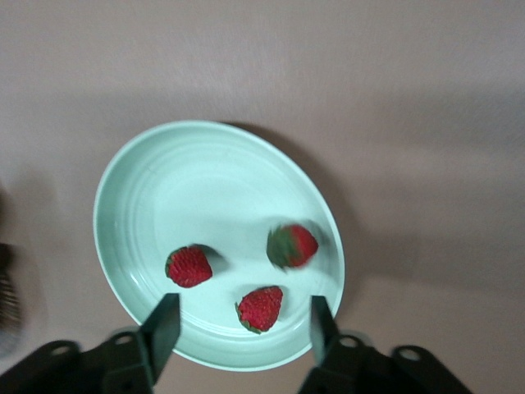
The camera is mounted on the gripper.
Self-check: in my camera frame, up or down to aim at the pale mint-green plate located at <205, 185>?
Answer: up
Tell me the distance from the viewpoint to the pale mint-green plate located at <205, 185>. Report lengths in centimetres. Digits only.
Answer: 24
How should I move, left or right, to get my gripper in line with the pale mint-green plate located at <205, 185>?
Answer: left
